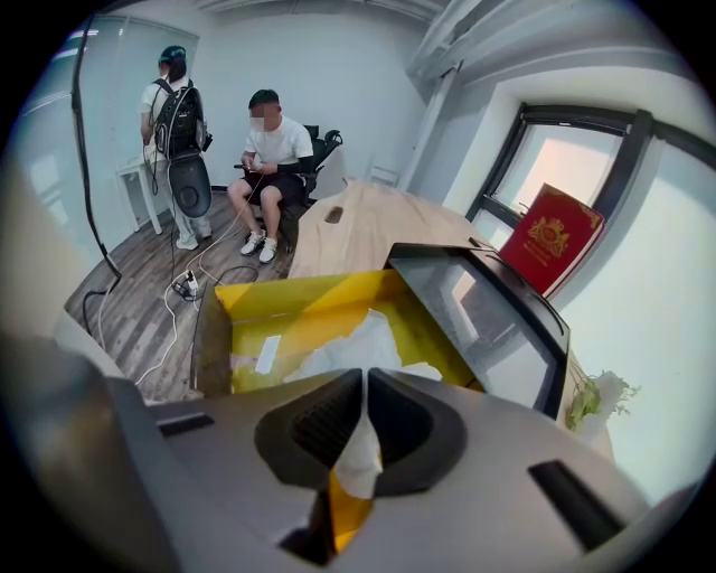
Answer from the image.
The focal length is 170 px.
### Tell me: pixel 462,303 or pixel 375,294, which is nearer the camera? Answer in a sentence.
Of pixel 462,303 and pixel 375,294, the camera is closer to pixel 462,303.

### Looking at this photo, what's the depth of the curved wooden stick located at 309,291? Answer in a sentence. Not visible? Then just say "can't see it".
can't see it

### Judge whether the open yellow box located at 292,309 lies more than 300 mm away from the camera. Not visible? Then just say "can't see it".
No

### how far away is pixel 356,159 from the camera in this shot
Answer in a sentence.
Seen from the camera, pixel 356,159 lies at a depth of 1875 mm.

